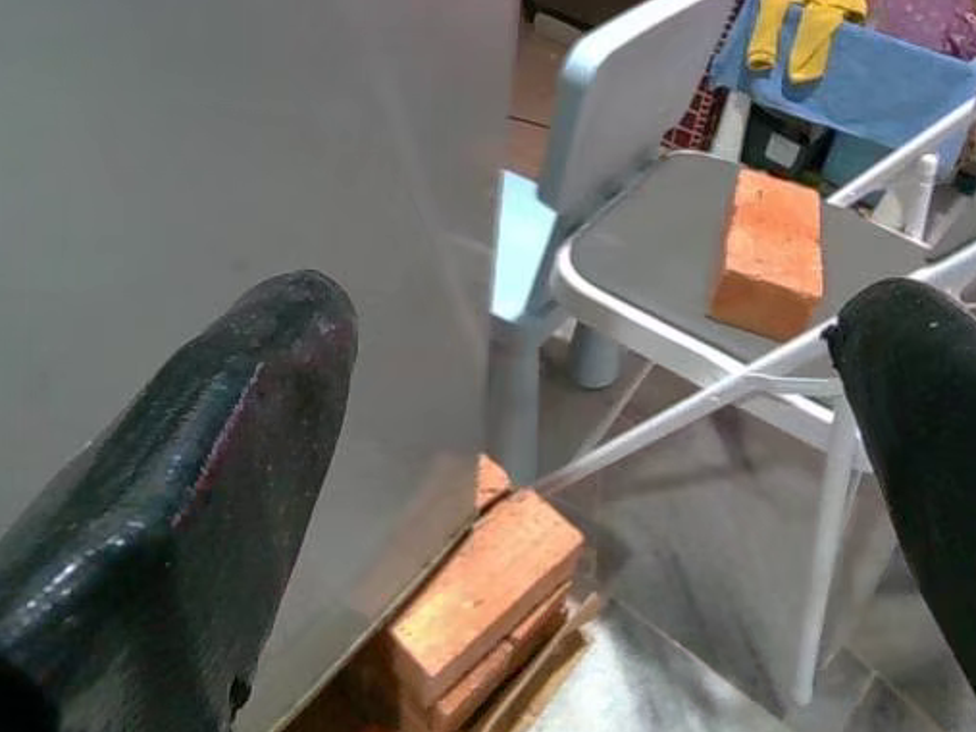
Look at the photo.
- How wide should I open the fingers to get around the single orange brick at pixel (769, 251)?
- 10.3 cm.
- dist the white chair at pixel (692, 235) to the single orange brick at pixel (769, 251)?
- 11.0 cm.
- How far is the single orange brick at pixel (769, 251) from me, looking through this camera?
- 76.0 cm.
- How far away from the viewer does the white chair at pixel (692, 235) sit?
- 85.2 cm.
